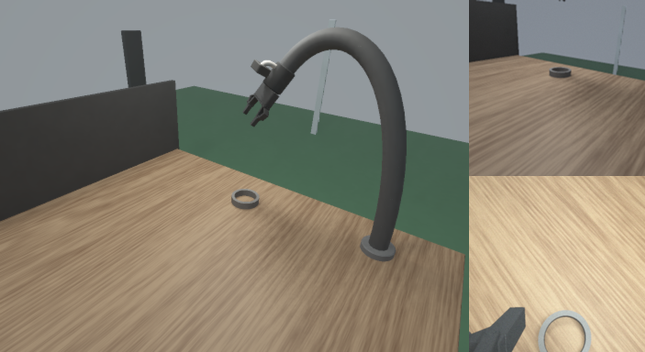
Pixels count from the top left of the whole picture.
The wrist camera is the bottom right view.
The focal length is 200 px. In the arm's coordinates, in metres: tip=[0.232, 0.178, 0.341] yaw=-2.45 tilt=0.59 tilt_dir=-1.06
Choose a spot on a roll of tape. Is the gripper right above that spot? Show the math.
Roll of tape: pixel (562, 315)
Going straight down, the gripper lands at: (568, 335)
Error right in the picture ≈ -0.012 m
Error up in the picture ≈ 0.034 m
Picture right, in the arm's axes = (cos(yaw), sin(yaw)) = (cos(-2.45), sin(-2.45)) = (-0.770, -0.638)
Picture up, in the arm's axes = (-sin(yaw), cos(yaw)) = (0.638, -0.770)
Move = error right · picture right + error up · picture up = -0.012 · (-0.770, -0.638) + 0.034 · (0.638, -0.770) = (0.031, -0.019) m
Target = tip + move = (0.232, 0.178) + (0.031, -0.019) = (0.263, 0.159) m
Length of the move = √(0.031² + (-0.019)²) = 0.036 m
Lined up (within 0.02 m)? 0.036 ≥ 0.02, so no
